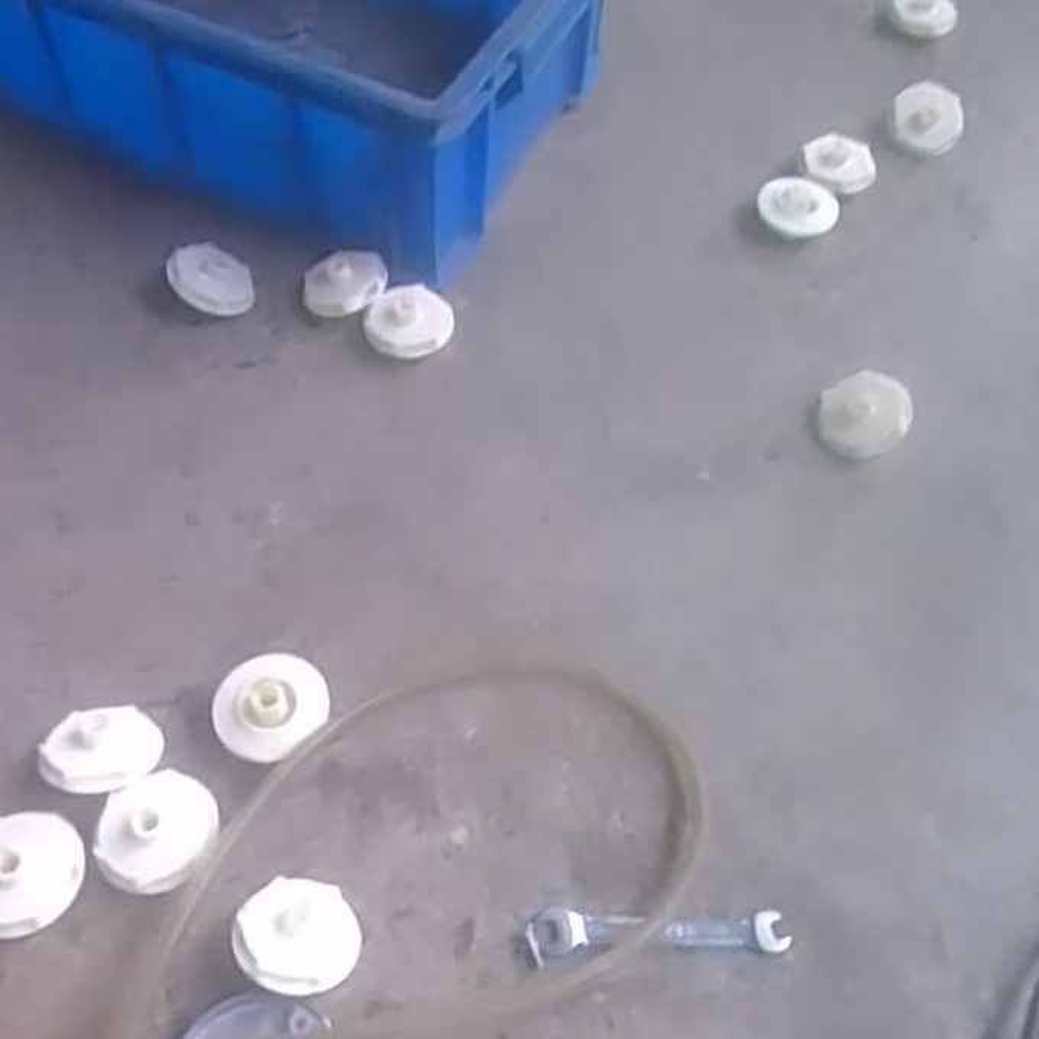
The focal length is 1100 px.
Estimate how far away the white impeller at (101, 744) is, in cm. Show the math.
Edge pixels: (37, 749), (164, 749)
True span ≈ 6.1 cm
Span in pixels = 164 − 37 = 127 px
Distance from the camera = focal length × true span ÷ span in pixels = 1100 × 6.1 ÷ 127 = 52.8 cm
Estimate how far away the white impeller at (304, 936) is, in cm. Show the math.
Edge pixels: (231, 936), (362, 936)
True span ≈ 5.8 cm
Span in pixels = 362 − 231 = 131 px
Distance from the camera = focal length × true span ÷ span in pixels = 1100 × 5.8 ÷ 131 = 48.7 cm
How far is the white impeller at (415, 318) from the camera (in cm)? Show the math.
Edge pixels: (362, 322), (455, 322)
True span ≈ 5.8 cm
Span in pixels = 455 − 362 = 93 px
Distance from the camera = focal length × true span ÷ span in pixels = 1100 × 5.8 ÷ 93 = 68.6 cm
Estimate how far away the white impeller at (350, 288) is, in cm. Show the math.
Edge pixels: (302, 284), (387, 284)
True span ≈ 5.4 cm
Span in pixels = 387 − 302 = 85 px
Distance from the camera = focal length × true span ÷ span in pixels = 1100 × 5.4 ÷ 85 = 69.9 cm
